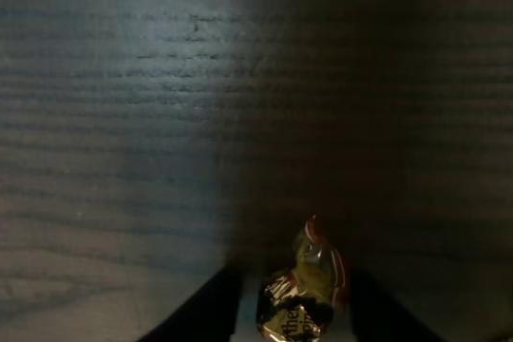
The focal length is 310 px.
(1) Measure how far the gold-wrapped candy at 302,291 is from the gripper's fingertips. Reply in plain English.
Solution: The gap between the jaw tips and the gold-wrapped candy at 302,291 is about 0.024 metres.
